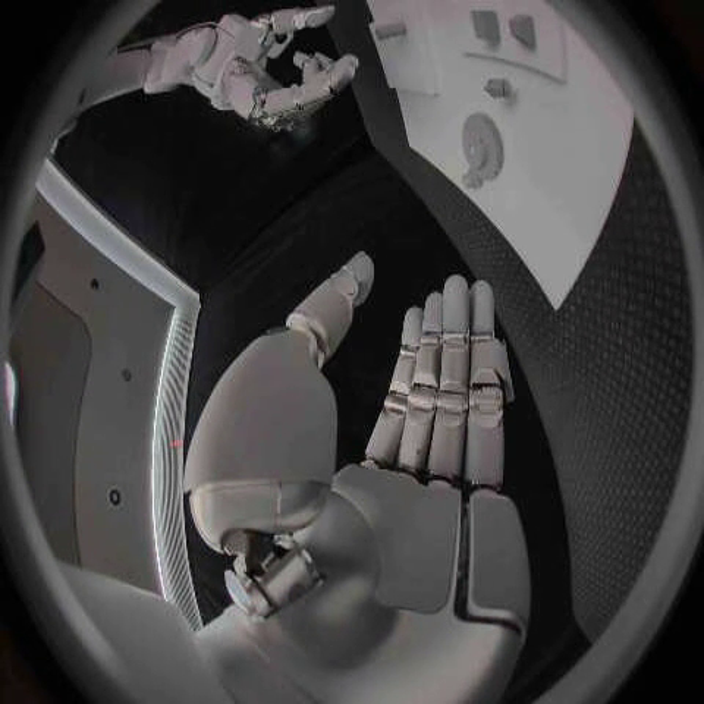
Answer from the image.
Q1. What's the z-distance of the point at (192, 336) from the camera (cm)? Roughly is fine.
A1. roughly 105 cm

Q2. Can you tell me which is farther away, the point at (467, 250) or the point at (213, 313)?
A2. the point at (213, 313)

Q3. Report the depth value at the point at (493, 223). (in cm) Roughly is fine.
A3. roughly 19 cm

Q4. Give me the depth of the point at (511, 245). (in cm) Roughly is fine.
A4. roughly 18 cm

